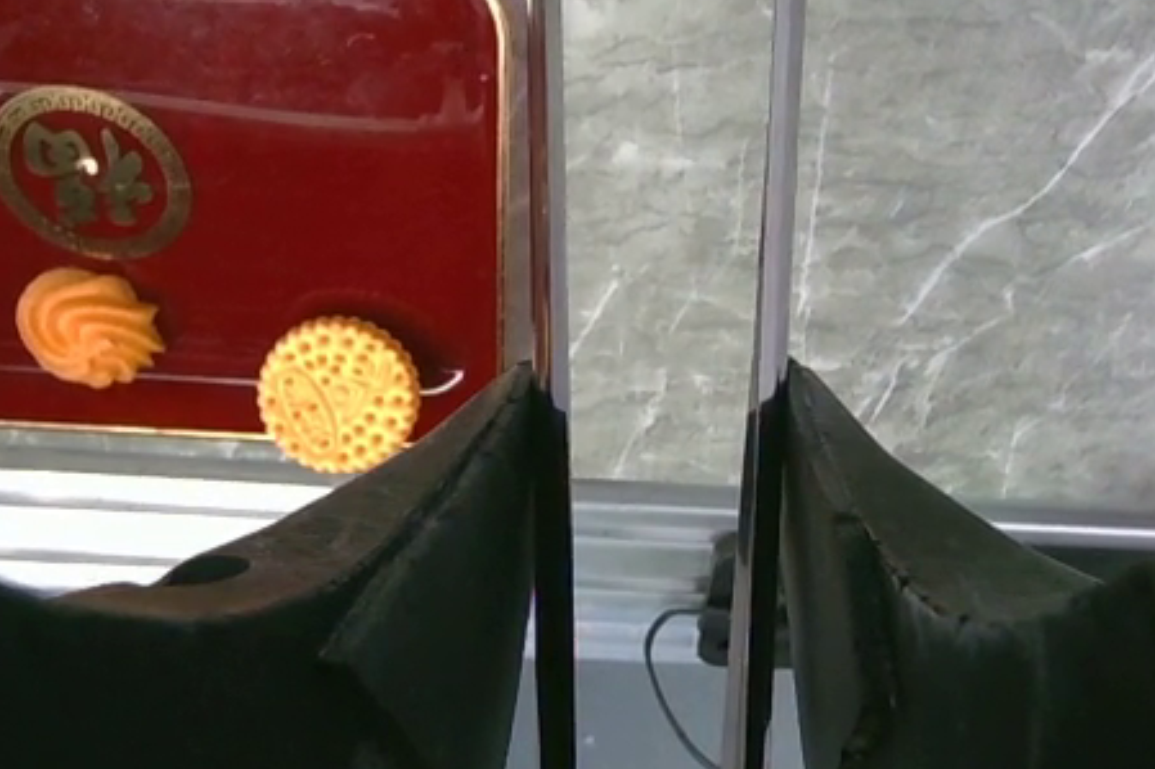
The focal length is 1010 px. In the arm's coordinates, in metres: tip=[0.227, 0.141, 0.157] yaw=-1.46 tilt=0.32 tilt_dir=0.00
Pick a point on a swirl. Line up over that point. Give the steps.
Swirl: pixel (86, 325)
Going straight down, the gripper lands at: (662, 39)
Gap right in the picture ~ -0.174 m
Gap up in the picture ~ -0.080 m
Picture right, in the arm's axes = (cos(yaw), sin(yaw)) = (cos(-1.46), sin(-1.46)) = (0.111, -0.994)
Picture up, in the arm's axes = (-sin(yaw), cos(yaw)) = (0.994, 0.111)
Move = gap right * picture right + gap up * picture up = -0.174 * (0.111, -0.994) + (-0.080) * (0.994, 0.111) = (-0.099, 0.164) m
New position = tip + move = (0.227, 0.141) + (-0.099, 0.164) = (0.128, 0.305) m
Distance to move = sqrt((-0.099)**2 + 0.164**2) = 0.192 m
Lined up to begin with (within 0.02 m)? 0.192 >= 0.02, so no
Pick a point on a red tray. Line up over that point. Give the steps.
Red tray: pixel (232, 106)
Going straight down, the gripper lands at: (662, 39)
Gap right in the picture ~ -0.118 m
Gap up in the picture ~ -0.015 m
Picture right, in the arm's axes = (cos(yaw), sin(yaw)) = (cos(-1.46), sin(-1.46)) = (0.111, -0.994)
Picture up, in the arm's axes = (-sin(yaw), cos(yaw)) = (0.994, 0.111)
Move = gap right * picture right + gap up * picture up = -0.118 * (0.111, -0.994) + (-0.015) * (0.994, 0.111) = (-0.028, 0.116) m
New position = tip + move = (0.227, 0.141) + (-0.028, 0.116) = (0.199, 0.257) m
Distance to move = sqrt((-0.028)**2 + 0.116**2) = 0.119 m
Lined up to begin with (within 0.02 m)? 0.119 >= 0.02, so no
